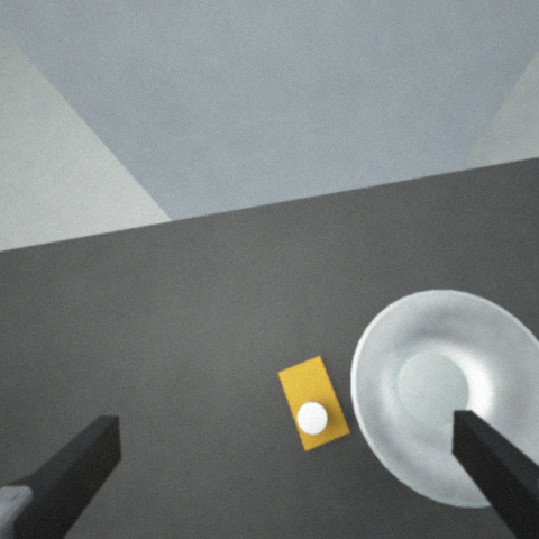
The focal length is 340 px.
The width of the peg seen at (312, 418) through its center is 0.8 in.
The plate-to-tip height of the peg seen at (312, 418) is 2.1 in.
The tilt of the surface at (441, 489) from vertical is 20 degrees.
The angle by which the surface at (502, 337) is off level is 62 degrees.
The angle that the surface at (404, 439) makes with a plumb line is 48 degrees.
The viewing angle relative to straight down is 20 degrees.
